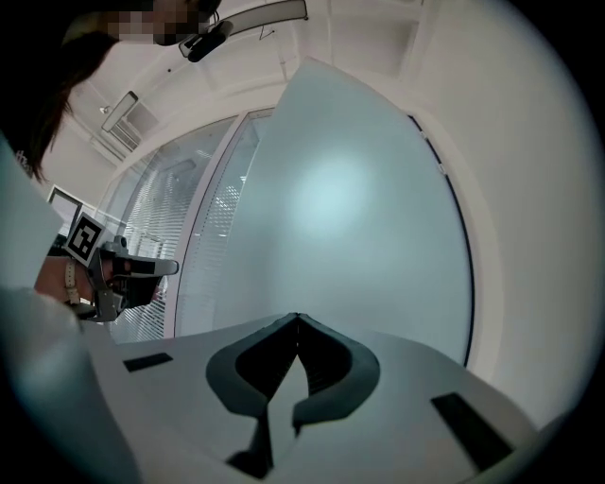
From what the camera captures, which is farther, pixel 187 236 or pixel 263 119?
pixel 263 119

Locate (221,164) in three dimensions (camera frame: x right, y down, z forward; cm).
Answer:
(-48.3, -46.3, 72.0)

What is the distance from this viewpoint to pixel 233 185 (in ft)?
2.15

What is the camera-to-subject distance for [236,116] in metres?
0.90

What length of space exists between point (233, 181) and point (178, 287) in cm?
58.4

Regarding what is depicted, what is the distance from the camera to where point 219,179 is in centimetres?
68.5

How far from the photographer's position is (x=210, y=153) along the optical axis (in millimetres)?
777

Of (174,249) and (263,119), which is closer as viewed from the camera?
(174,249)

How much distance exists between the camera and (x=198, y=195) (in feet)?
2.16

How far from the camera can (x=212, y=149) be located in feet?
2.58

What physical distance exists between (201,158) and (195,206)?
434 mm

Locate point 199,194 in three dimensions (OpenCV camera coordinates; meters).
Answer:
(-0.561, -0.260, 0.658)

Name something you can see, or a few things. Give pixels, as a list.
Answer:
- door (350, 218)

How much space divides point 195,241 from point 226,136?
2.520 feet

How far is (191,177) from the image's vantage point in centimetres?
73.4

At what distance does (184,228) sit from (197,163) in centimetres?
51.3

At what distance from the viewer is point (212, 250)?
1.859ft
